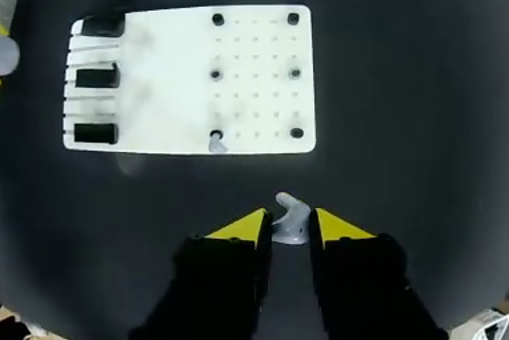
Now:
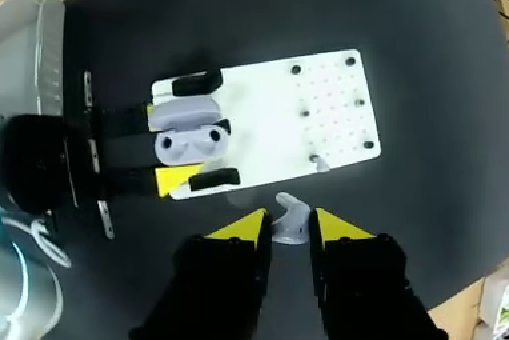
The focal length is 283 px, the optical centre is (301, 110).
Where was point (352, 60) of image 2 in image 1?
[295, 17]
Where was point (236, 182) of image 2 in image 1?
[112, 141]
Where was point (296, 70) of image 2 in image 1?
[217, 19]
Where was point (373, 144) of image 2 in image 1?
[304, 134]
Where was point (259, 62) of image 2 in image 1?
[181, 7]
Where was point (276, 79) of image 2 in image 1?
[191, 28]
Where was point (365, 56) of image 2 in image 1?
[319, 18]
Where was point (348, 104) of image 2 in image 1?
[279, 74]
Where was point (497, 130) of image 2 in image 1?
[497, 151]
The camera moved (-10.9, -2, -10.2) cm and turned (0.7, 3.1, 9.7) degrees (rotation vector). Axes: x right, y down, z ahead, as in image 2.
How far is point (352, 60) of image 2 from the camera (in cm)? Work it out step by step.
Match in image 1: (295, 17)
Lens distortion: small
With the camera's turn undone = (295, 17) rotated by (-0.7, -3.1, -9.7) degrees = (264, 24)
Shift in x = 264 - 352 = -88 px
Pixels from centre = 264 - 301 = -37 px
Depth = (focal length × move right - pixels from centre × move ahead) / shift = (283 × (-10.9) - (-37) × (-10.2)) / (-88) = (-3084.7 - 377.4) / (-88) = -3462.1 / (-88) = 39.3 cm
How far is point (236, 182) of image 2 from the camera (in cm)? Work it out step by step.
Match in image 1: (112, 141)
Lens distortion: too large to triangulate
Depth ≈ 32.0 cm
